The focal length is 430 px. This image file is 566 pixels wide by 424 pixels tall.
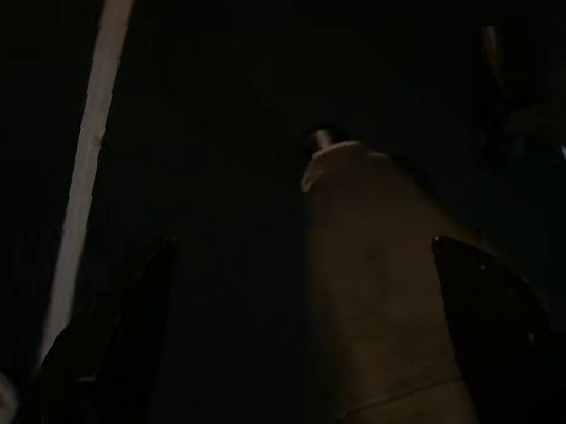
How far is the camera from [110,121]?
0.559 meters

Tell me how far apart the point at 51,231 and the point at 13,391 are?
0.898 feet

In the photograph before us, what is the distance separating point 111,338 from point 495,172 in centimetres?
60.2

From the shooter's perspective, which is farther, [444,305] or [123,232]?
[123,232]

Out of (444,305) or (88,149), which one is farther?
(88,149)

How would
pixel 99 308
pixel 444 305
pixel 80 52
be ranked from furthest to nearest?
pixel 80 52, pixel 444 305, pixel 99 308

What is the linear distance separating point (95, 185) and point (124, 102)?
119 mm

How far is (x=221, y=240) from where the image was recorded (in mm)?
596

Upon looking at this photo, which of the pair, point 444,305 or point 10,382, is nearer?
point 444,305

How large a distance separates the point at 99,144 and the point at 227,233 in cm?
20.5

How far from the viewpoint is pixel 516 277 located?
0.087 m

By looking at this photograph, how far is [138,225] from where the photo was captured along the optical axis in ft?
1.937

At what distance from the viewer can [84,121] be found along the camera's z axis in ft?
1.839

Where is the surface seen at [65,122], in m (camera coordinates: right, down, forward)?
(-0.285, -0.117, 0.560)

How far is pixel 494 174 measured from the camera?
0.582 meters

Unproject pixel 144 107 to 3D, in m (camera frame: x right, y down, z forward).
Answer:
(-0.179, -0.135, 0.555)

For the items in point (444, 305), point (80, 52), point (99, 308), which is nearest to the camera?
point (99, 308)

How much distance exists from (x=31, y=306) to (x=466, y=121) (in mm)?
659

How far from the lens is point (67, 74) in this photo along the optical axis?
0.547m

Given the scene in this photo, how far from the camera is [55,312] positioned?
62.3cm

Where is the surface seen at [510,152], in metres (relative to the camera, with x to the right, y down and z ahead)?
(0.302, -0.079, 0.572)

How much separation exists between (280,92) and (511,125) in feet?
1.000

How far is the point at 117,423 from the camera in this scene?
0.232ft
